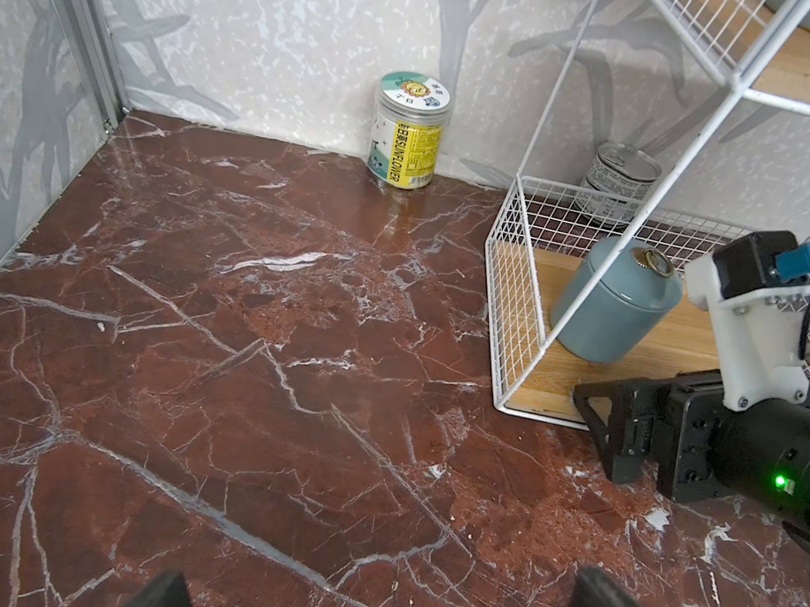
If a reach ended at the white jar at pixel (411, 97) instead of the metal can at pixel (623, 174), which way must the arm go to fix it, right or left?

Right.

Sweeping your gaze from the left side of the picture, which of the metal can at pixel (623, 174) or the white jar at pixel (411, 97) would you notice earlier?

The white jar.

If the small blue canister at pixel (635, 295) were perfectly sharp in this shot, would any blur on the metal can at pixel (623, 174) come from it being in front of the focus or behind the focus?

Behind the focus.

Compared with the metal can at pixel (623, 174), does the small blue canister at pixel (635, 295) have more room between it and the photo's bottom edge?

No.

